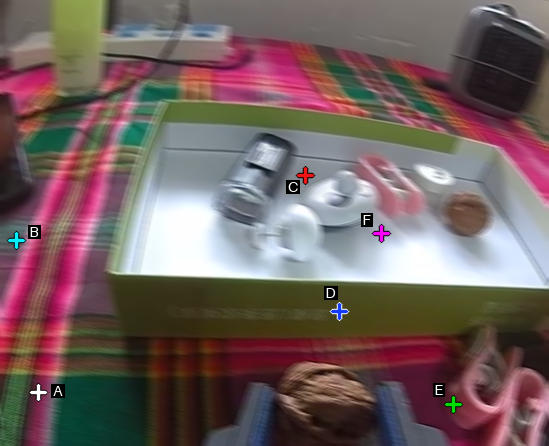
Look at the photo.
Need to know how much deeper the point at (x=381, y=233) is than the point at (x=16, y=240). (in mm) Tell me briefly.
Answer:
Just about 39 millimeters.
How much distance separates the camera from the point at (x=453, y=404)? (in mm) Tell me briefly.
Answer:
139 millimeters.
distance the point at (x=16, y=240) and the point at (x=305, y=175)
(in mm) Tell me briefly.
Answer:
Estimated: 174 millimeters.
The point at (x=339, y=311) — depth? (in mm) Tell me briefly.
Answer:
About 151 millimeters from the camera.
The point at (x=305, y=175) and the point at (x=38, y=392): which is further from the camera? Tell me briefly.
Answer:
the point at (x=305, y=175)
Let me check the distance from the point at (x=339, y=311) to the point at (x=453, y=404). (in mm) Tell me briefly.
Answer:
Around 60 millimeters, point to point.
